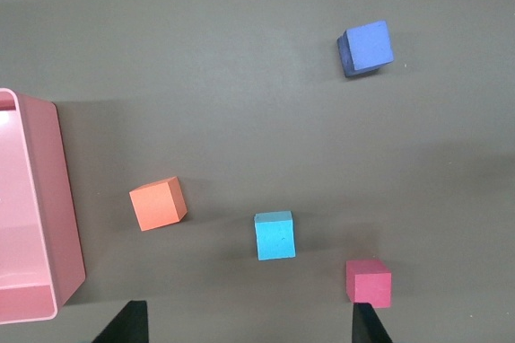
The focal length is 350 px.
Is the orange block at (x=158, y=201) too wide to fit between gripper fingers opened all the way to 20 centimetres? no
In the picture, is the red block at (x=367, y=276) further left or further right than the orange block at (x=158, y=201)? right
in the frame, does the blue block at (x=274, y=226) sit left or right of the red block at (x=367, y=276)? left
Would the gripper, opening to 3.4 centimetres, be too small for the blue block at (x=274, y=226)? yes
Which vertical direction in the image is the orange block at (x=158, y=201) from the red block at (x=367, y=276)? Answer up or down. up
